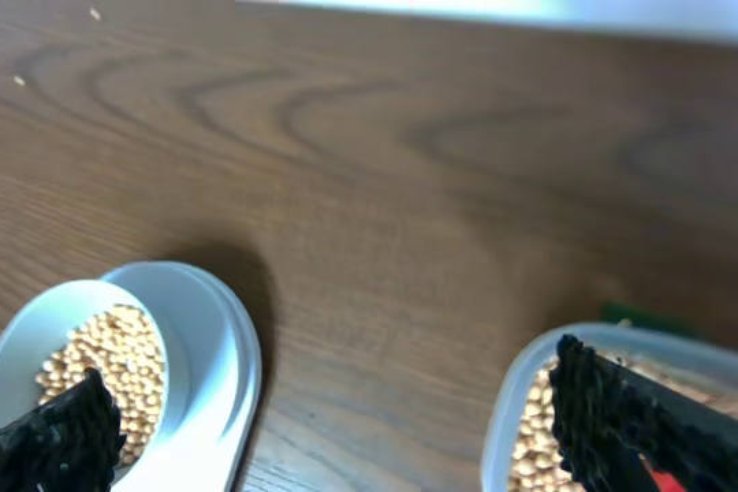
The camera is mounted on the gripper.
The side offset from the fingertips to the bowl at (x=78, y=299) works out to 149 millimeters to the left.
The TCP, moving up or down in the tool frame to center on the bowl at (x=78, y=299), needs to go 74 millimeters down.
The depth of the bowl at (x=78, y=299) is 273 millimeters.
